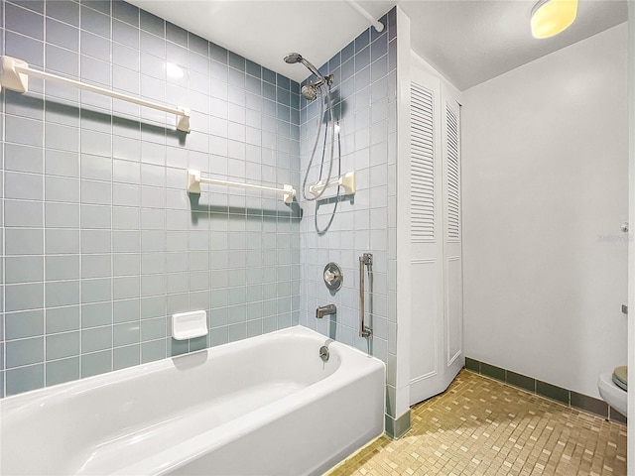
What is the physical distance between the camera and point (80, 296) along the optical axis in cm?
128

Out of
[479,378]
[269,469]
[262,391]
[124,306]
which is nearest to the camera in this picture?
[269,469]

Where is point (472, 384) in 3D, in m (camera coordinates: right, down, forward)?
(1.18, 1.11, 2.02)

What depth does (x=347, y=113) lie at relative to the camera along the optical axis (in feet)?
5.64

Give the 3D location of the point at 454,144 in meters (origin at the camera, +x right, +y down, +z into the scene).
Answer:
(1.11, -0.76, 2.16)

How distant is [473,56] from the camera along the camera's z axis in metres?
1.86

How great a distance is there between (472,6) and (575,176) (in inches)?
48.3

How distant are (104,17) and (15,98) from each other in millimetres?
589

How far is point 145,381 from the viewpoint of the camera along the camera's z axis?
54.3 inches

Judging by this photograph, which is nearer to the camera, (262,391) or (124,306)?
(124,306)

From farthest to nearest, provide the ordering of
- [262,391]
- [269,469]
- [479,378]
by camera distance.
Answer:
1. [479,378]
2. [262,391]
3. [269,469]

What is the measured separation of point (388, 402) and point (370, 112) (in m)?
1.65

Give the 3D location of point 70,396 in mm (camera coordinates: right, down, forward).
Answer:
(-1097, 704, 1186)

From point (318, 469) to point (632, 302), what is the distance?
1422 millimetres

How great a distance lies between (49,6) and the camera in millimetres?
1207

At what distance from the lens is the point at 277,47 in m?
1.73

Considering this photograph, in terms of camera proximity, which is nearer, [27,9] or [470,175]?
[27,9]

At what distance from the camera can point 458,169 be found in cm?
223

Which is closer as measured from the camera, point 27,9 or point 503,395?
point 27,9

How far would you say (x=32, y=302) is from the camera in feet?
3.84

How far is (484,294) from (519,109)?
56.2 inches

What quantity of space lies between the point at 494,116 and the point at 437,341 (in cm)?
179

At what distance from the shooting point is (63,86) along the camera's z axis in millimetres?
1240
